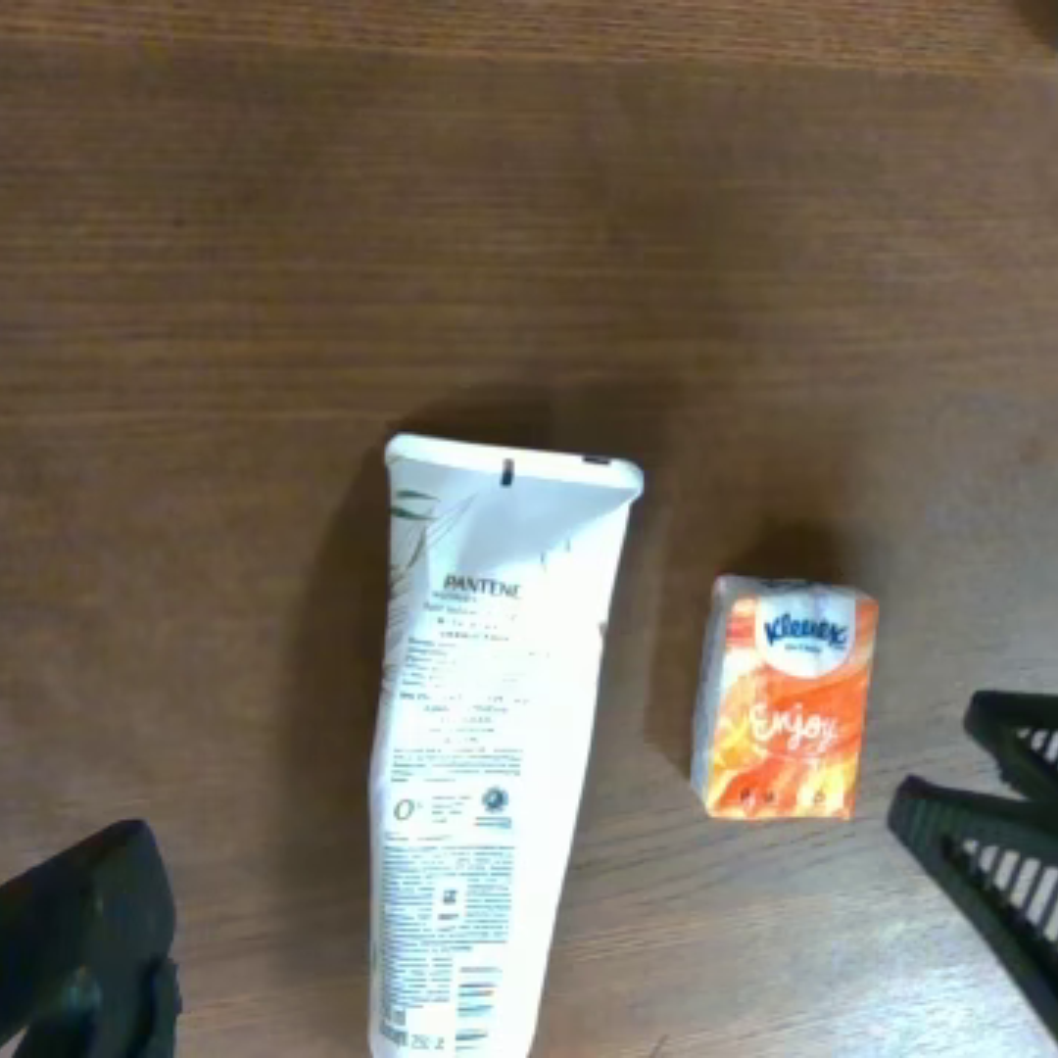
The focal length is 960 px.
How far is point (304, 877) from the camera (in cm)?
29.9
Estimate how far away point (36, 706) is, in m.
0.271
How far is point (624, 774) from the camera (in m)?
0.322
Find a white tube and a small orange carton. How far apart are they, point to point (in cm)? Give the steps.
White tube: at (509, 515), depth ≈ 26.9 cm
Small orange carton: at (792, 627), depth ≈ 29.9 cm
Difference across the image ≈ 9.1 cm
Depth difference = 29.9 − 26.9 = 3.0 cm
Total distance = √(difference across the image² + depth difference²) = √(9.1² + 3.0²) = 9.6 cm
